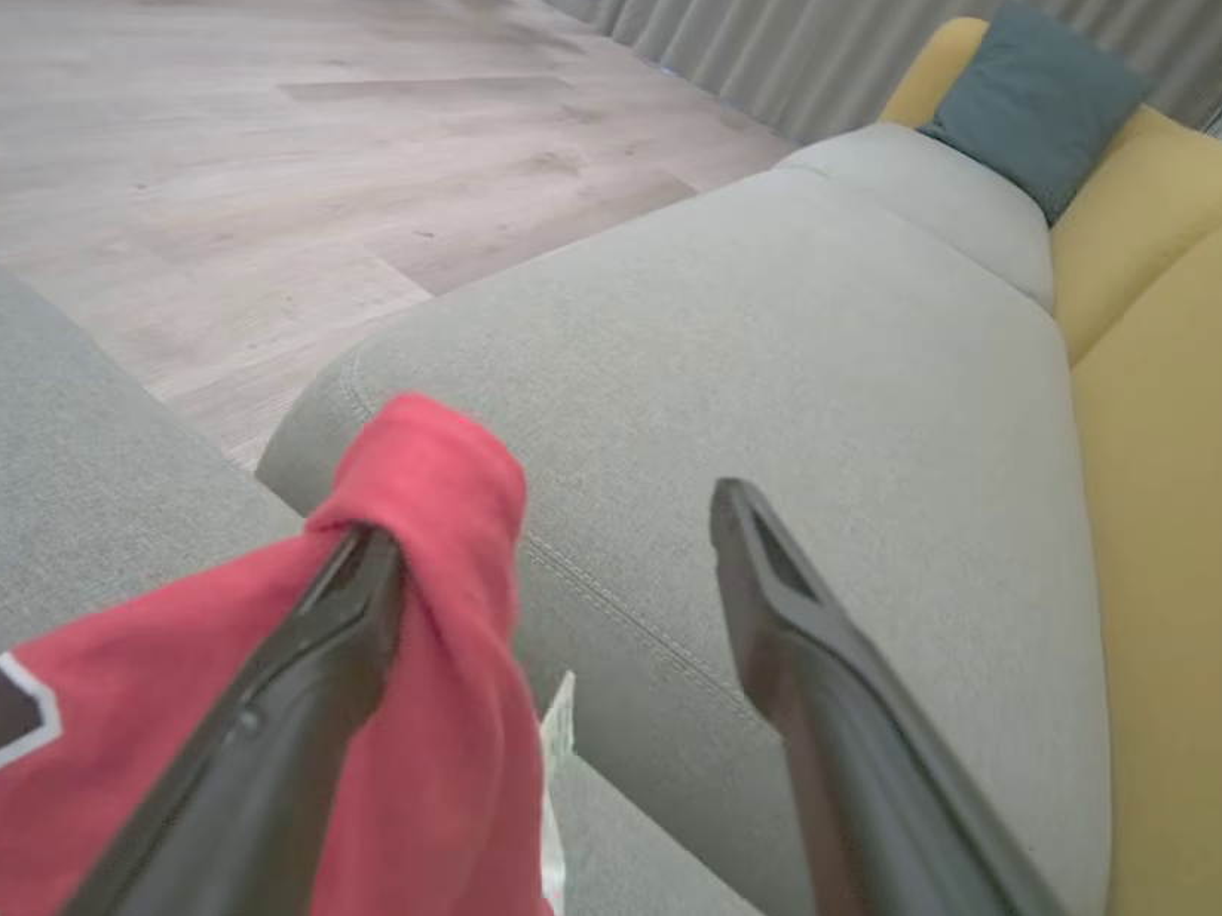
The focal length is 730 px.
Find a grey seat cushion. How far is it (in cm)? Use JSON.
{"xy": [762, 337], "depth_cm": 61.8}
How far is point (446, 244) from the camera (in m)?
1.34
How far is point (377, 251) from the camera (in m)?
1.24
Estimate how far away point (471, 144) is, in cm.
174.9
